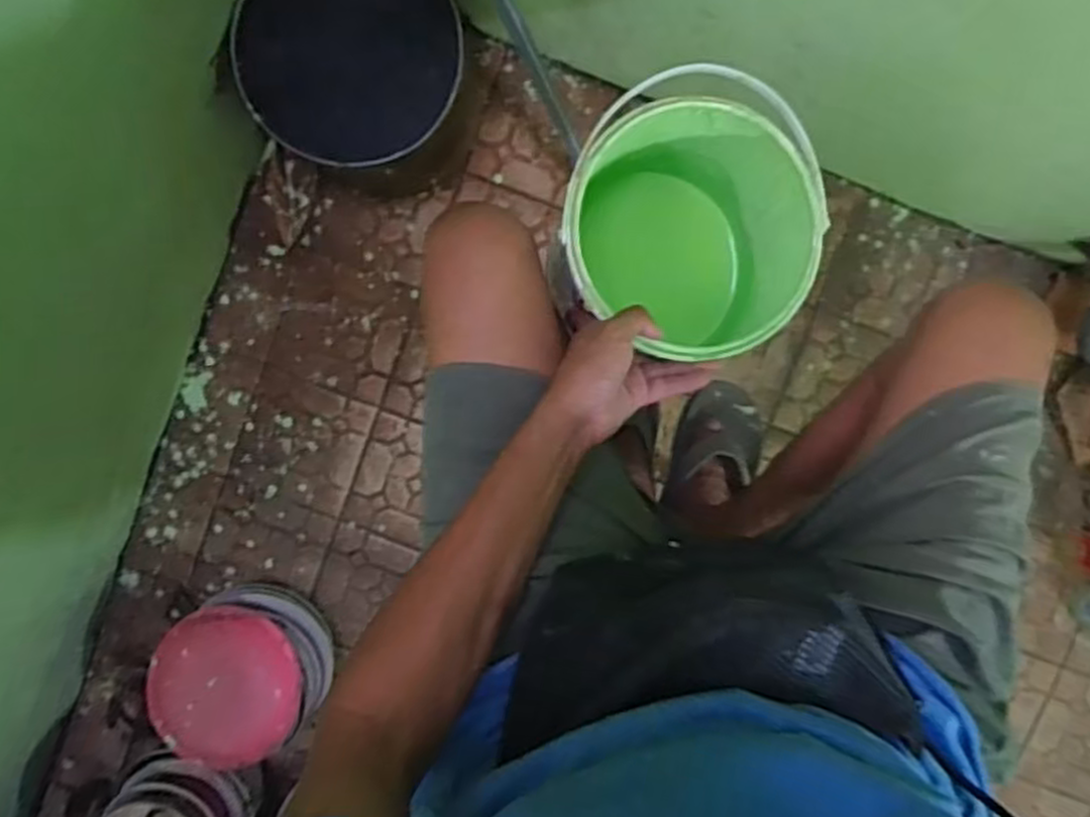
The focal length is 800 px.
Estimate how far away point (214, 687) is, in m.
1.16
